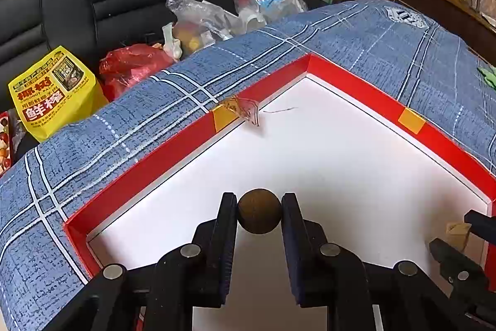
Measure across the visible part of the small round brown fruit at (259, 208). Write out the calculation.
True size ~ 2.1 cm
Edge pixels: (259, 188), (260, 234)
Apparent size = sqrt((260 - 259)**2 + (234 - 188)**2) = 46 px
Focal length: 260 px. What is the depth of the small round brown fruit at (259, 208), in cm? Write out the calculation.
Depth = focal length * true size / apparent size = 260 * 2.1 / 46 = 11.9 cm
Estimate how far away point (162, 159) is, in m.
0.157
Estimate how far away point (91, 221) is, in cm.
12.5
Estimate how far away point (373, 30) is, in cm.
38.5
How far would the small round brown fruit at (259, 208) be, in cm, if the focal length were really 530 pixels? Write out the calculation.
Depth = focal length * true size / apparent size = 530 * 2.1 / 46 = 24.2 cm
